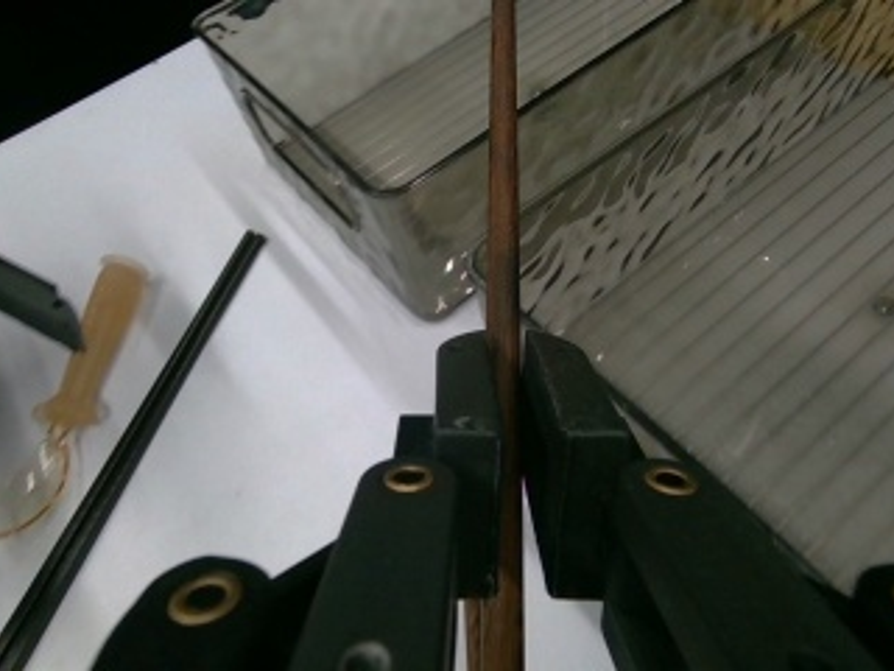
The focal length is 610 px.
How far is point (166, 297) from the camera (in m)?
0.282
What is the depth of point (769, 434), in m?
0.204
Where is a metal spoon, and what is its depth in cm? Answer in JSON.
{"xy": [32, 490], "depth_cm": 23.4}
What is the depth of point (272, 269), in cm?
28.2
